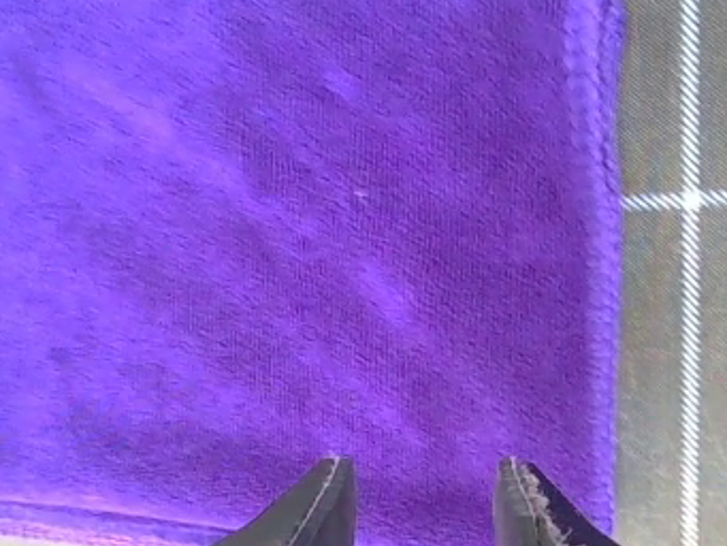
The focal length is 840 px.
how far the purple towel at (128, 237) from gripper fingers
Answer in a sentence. The Euclidean distance from the gripper fingertips to the purple towel at (128, 237) is 4.5 inches.
